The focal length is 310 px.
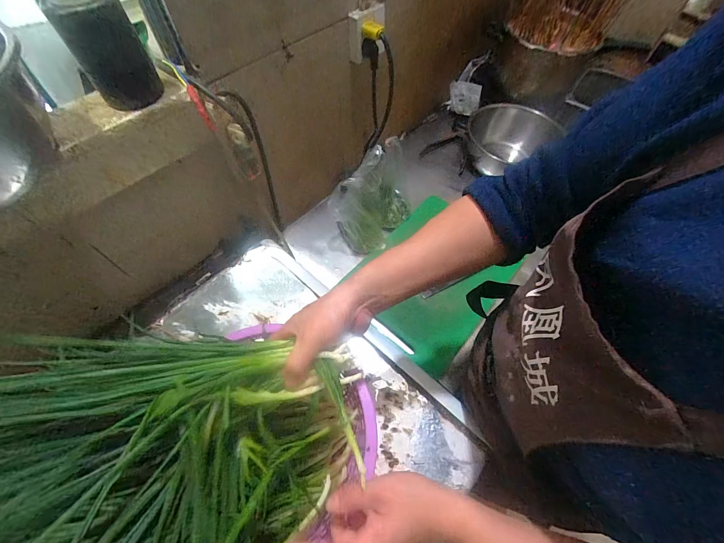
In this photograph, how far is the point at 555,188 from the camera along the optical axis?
356 mm

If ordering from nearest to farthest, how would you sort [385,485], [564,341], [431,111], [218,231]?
1. [564,341]
2. [385,485]
3. [218,231]
4. [431,111]

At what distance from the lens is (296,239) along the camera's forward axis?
866 millimetres

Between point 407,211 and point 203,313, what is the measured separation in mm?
577

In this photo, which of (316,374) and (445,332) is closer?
(316,374)

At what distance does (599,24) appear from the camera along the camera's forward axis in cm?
91.3

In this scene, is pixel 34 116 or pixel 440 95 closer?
pixel 34 116

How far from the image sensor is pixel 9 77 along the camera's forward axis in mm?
338

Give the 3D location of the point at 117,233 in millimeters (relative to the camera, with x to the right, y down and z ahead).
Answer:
(-437, -67, 557)

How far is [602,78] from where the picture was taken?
3.450 ft

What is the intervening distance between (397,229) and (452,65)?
61.6 cm

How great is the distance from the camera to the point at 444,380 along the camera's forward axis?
69.9 centimetres

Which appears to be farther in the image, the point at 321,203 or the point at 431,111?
the point at 431,111

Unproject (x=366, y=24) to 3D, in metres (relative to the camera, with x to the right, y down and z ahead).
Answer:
(0.009, -0.502, 0.635)

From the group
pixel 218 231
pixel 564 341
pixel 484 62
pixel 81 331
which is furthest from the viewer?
pixel 484 62

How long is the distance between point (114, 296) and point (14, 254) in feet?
0.601

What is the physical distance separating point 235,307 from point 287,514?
406 mm

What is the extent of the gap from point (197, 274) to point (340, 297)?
0.519 meters

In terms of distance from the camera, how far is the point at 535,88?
3.186 feet

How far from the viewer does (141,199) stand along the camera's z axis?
22.02 inches

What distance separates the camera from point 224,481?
329 millimetres

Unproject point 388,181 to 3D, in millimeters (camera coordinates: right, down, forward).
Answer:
(74, -252, 879)

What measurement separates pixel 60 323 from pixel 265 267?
14.56 inches
